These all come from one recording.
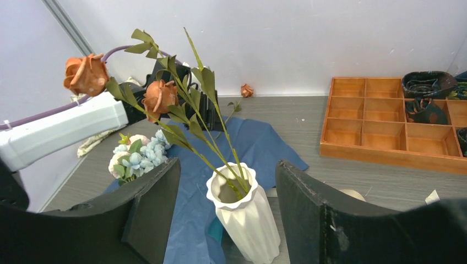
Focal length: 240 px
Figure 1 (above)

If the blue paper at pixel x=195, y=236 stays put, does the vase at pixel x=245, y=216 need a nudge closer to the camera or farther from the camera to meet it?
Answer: farther
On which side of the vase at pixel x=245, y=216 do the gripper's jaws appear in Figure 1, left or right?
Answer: left
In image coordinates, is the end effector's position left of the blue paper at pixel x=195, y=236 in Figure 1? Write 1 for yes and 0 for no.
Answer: 0
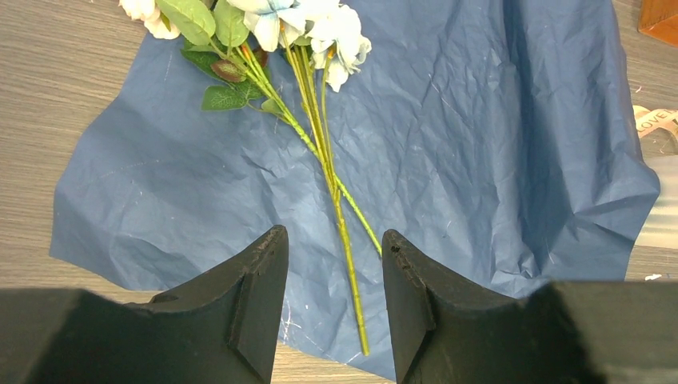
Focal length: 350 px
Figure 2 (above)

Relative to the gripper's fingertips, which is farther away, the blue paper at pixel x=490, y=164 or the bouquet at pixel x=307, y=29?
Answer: the blue paper
